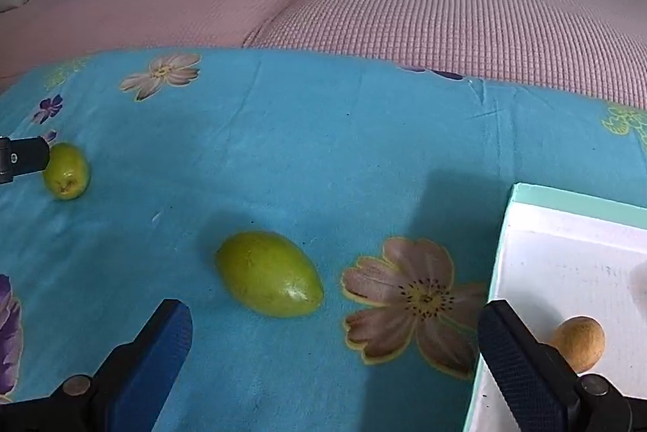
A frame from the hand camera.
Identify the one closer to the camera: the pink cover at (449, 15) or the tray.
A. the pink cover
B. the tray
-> B.
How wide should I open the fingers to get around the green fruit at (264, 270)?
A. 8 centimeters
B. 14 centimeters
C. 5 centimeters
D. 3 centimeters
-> C.
